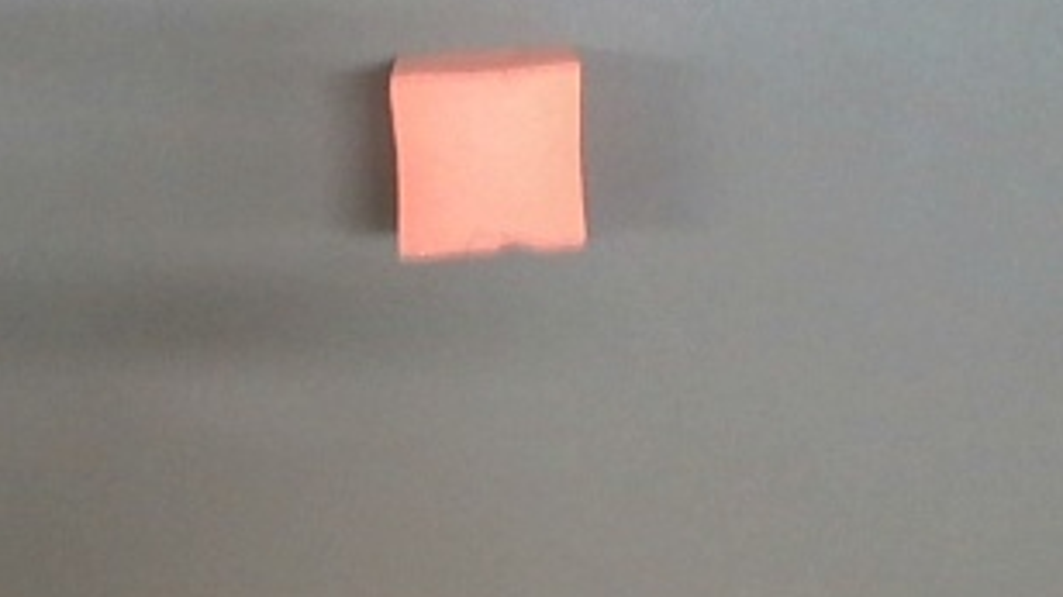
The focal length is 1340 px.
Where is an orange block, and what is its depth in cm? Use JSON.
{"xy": [488, 157], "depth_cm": 44.3}
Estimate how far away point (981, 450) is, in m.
0.517
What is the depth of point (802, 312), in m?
0.504
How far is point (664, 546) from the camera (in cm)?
53.5
